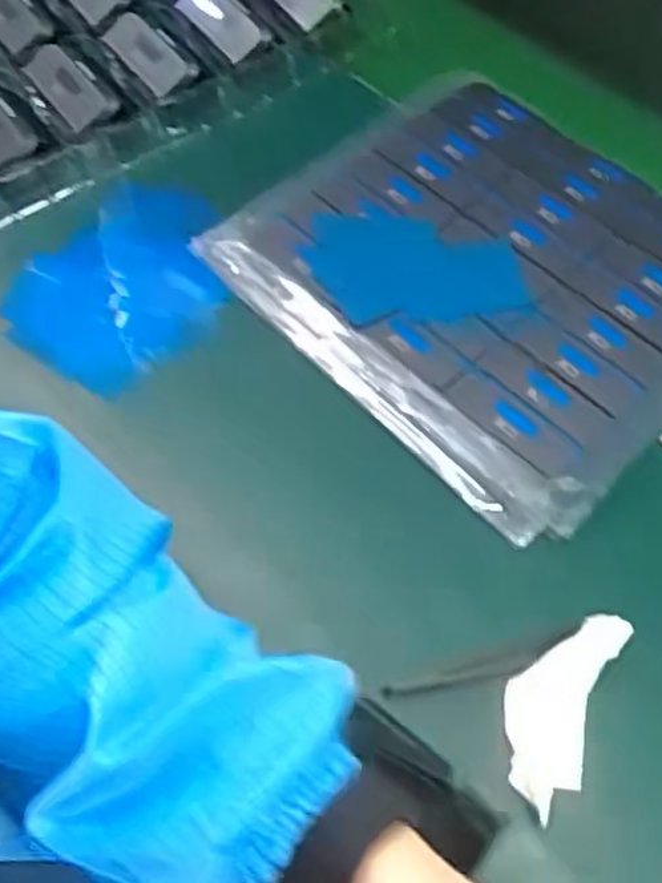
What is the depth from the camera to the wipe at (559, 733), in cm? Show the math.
Edges: (614, 615), (542, 828)
Physical span across the line of sight ~ 9.9 cm
Apparent span = sqrt((614 - 542)**2 + (828 - 615)**2) = 225 px
Focal length ~ 870 px
Distance from the camera = focal length * physical span / apparent span = 870 * 9.9 / 225 = 38.3 cm
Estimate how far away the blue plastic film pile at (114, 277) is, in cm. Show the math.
Edges: (37, 357), (216, 212)
Physical span across the line of sight ~ 13.4 cm
Apparent span = sqrt((216 - 37)**2 + (357 - 212)**2) = 230 px
Distance from the camera = focal length * physical span / apparent span = 870 * 13.4 / 230 = 50.7 cm
